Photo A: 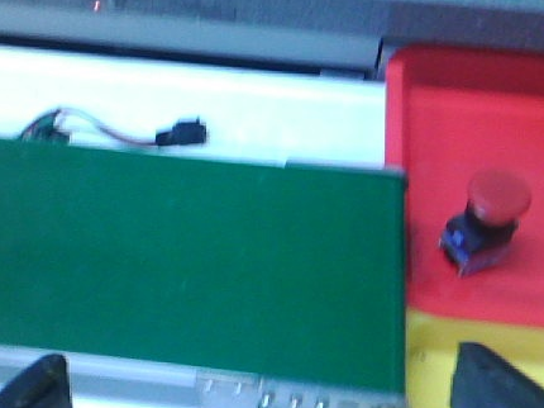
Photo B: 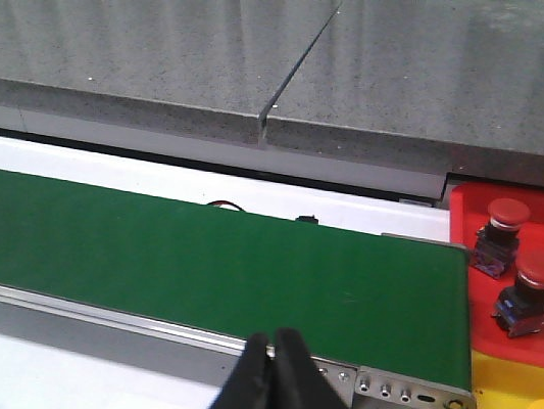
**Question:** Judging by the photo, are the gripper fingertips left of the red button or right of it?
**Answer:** left

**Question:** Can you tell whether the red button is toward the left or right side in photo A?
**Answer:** right

